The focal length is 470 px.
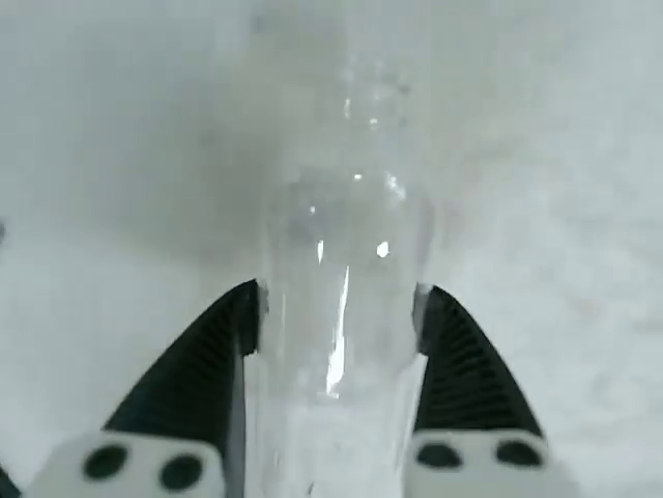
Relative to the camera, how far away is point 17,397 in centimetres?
16.0

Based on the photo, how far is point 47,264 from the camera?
139 mm

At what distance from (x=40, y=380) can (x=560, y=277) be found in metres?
0.170

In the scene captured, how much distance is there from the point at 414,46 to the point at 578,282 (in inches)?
3.26

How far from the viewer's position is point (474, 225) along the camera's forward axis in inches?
5.17

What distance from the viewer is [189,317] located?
5.70 inches

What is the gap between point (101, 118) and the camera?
122 mm

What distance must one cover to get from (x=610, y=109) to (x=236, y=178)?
99 millimetres

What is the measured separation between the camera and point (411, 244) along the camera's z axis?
0.134 metres

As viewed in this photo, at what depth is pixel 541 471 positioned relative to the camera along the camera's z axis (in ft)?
0.242

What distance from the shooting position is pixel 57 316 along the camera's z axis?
0.147 m

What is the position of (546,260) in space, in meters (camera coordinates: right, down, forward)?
(0.060, 0.003, 0.136)

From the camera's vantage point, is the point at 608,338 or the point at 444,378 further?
the point at 608,338

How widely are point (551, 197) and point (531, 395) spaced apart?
2.64 inches

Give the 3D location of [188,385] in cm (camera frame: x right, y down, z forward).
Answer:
(-3.1, 2.7, 9.5)

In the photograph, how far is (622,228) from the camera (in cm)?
13.2

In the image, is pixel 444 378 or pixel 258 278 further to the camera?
pixel 258 278

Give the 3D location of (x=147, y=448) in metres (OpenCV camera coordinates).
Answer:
(-0.031, 0.032, 0.076)

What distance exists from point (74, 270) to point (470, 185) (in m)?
0.118

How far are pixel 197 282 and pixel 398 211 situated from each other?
0.063m
